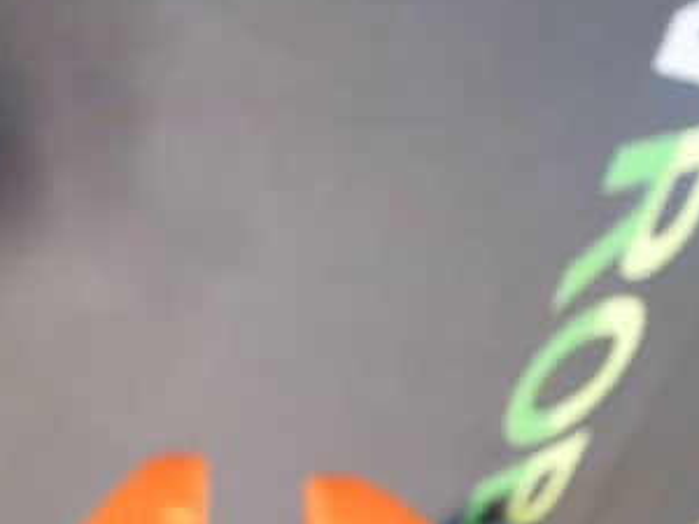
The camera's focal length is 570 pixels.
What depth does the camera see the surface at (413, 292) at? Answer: 27.7 centimetres
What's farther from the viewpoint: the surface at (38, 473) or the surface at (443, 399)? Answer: The surface at (443, 399)
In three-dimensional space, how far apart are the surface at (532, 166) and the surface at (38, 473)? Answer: 24.5 centimetres
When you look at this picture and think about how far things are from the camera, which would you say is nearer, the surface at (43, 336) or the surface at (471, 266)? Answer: The surface at (43, 336)
